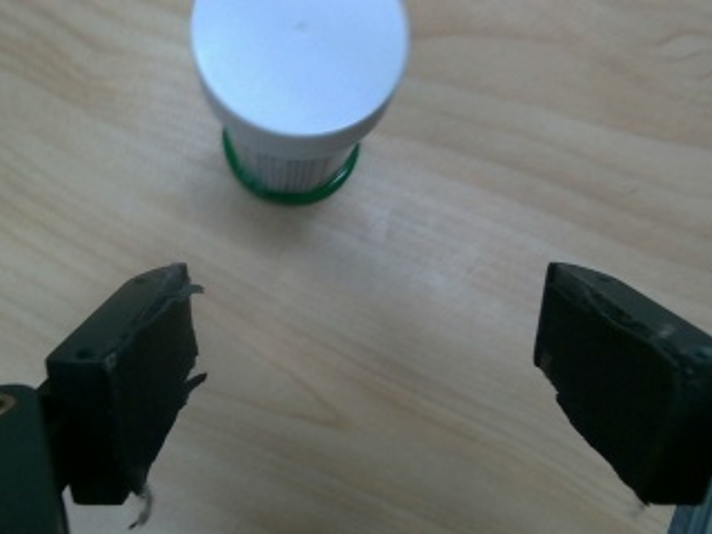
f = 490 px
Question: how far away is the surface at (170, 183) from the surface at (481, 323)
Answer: approximately 0.098m

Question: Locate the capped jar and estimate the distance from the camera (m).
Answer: (299, 85), 0.087m

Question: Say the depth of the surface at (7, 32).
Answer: approximately 0.130m

